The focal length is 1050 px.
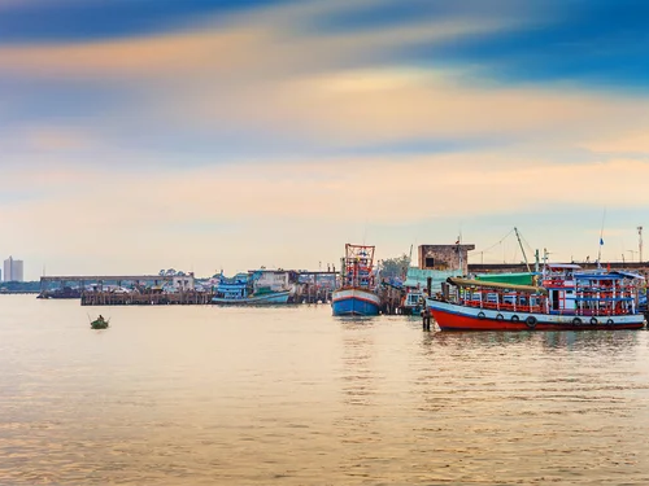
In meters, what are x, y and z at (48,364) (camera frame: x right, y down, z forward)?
(-16.35, 7.23, 62.14)

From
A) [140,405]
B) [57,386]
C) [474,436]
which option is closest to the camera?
[474,436]

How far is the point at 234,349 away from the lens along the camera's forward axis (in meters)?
73.0

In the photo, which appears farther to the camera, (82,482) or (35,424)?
(35,424)

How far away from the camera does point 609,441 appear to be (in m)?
31.5

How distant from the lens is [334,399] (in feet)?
138

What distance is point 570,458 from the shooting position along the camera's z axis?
2903cm

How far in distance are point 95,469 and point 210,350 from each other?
4376 cm

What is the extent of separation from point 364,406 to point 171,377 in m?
15.4

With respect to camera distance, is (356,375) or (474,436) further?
(356,375)

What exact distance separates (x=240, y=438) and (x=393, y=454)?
527 cm

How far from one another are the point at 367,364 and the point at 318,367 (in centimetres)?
299

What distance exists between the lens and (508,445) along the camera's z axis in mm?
30980

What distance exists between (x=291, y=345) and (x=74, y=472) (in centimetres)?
4885

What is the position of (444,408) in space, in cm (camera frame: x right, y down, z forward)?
(440, 609, 3852)

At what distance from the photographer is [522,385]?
45.7 metres

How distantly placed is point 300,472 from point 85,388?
2274 centimetres

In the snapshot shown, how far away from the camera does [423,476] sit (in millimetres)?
27122

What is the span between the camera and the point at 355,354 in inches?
2621

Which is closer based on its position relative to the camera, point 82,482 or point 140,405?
point 82,482

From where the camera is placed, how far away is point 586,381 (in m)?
47.2

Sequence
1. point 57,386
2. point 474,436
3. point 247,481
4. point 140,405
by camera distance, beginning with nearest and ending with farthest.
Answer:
point 247,481 < point 474,436 < point 140,405 < point 57,386

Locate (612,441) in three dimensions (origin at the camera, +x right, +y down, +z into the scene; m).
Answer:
(8.60, 5.94, 31.46)
